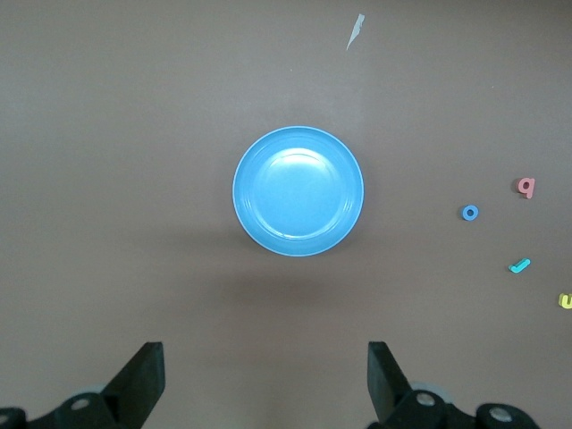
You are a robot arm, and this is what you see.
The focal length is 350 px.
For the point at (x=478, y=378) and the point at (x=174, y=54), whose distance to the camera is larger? the point at (x=478, y=378)
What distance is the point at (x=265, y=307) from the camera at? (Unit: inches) 22.6 in
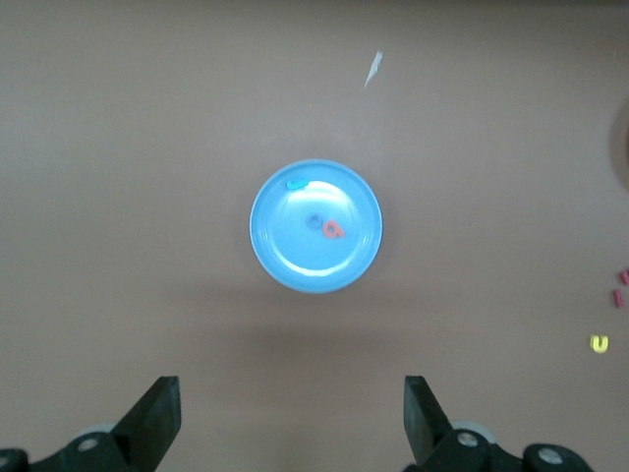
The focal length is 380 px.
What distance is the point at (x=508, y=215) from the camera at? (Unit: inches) 23.4 in
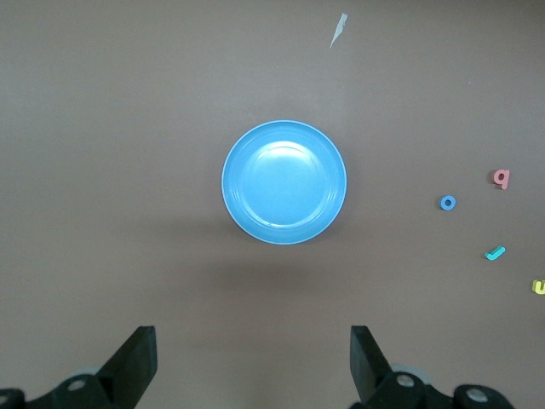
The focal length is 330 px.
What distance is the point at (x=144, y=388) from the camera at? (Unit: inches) 5.3 in
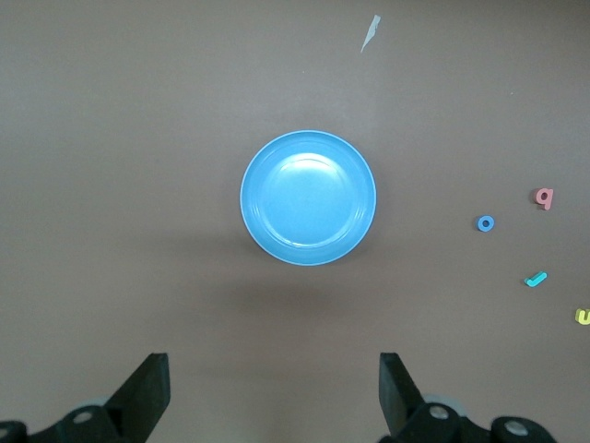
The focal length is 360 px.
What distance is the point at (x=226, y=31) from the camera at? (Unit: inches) 20.0 in
